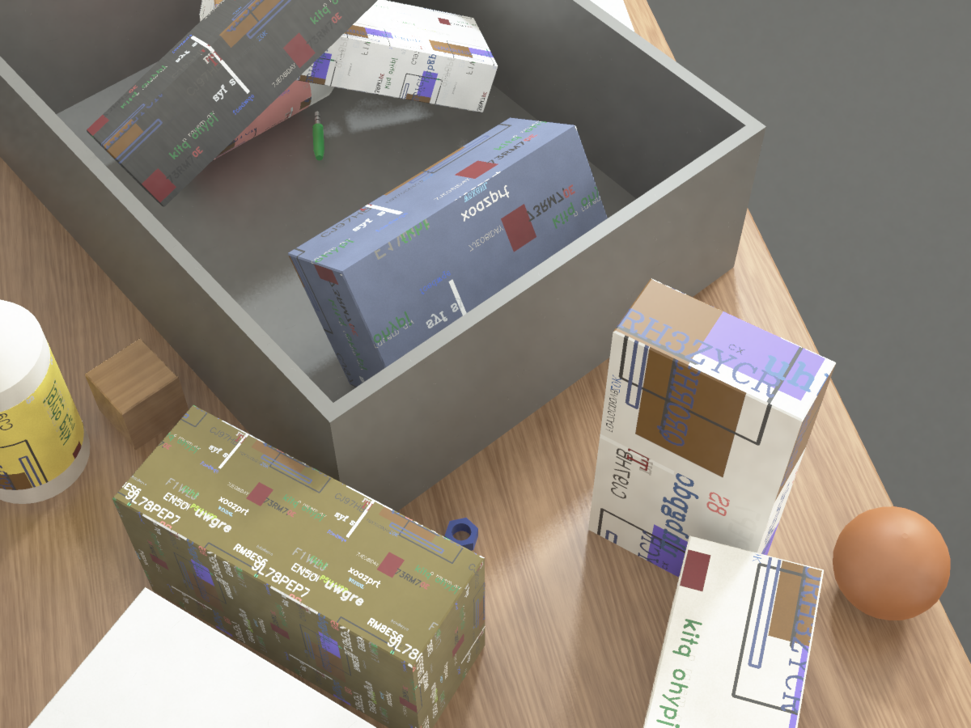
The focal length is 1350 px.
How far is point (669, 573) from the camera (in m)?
0.717
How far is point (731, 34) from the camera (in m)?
2.227
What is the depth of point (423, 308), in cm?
72.6
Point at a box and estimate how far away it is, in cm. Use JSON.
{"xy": [699, 429], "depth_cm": 60.6}
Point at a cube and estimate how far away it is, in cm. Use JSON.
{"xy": [137, 393], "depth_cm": 74.0}
